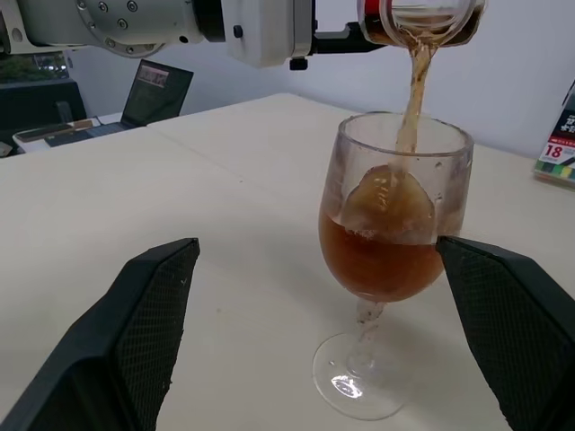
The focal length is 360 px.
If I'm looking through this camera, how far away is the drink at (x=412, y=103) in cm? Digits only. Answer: 15.8
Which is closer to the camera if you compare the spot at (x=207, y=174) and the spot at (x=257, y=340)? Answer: spot at (x=257, y=340)
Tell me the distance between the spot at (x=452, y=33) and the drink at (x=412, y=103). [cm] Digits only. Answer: 3.1
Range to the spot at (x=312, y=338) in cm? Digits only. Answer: 27.7
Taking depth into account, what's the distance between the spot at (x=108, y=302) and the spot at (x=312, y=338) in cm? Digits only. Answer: 23.3
